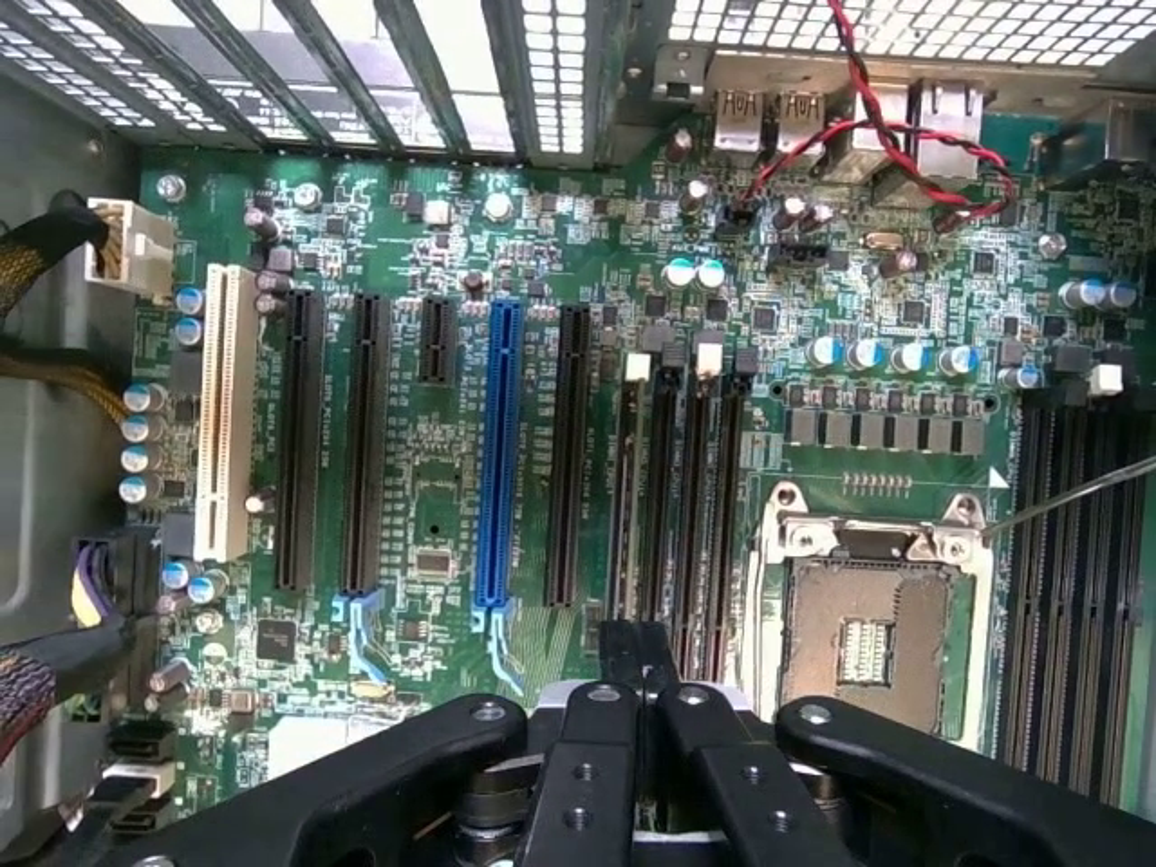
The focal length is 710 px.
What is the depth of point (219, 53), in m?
0.158
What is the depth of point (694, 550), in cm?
21.5
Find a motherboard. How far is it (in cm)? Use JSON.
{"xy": [472, 414], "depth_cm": 21.9}
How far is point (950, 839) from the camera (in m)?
0.086
